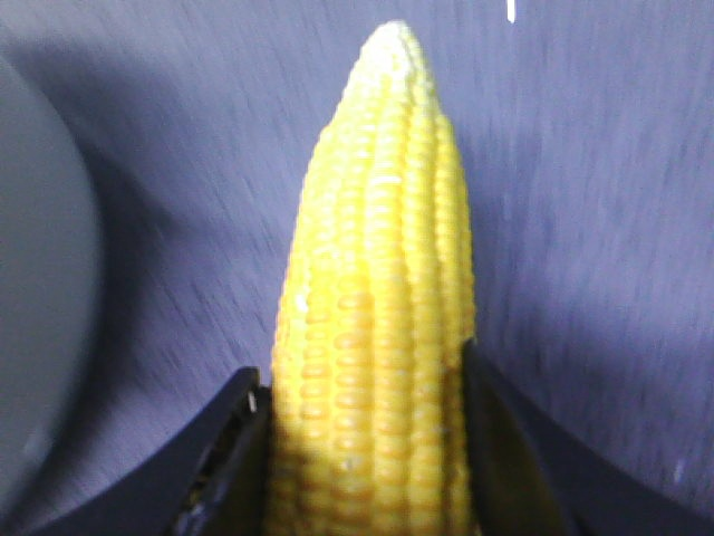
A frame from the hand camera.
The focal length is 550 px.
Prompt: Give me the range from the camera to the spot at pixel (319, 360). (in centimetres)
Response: I'd say 9.6 centimetres.

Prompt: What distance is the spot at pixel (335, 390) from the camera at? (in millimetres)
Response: About 92 millimetres from the camera.

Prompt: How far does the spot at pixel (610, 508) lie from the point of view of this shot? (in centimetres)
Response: The spot at pixel (610, 508) sits about 6.4 centimetres away.

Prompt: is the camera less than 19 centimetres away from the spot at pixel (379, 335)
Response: yes

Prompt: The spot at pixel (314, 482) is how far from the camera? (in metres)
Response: 0.087 metres from the camera.

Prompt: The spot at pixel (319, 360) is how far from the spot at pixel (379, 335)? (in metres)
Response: Approximately 0.011 metres.

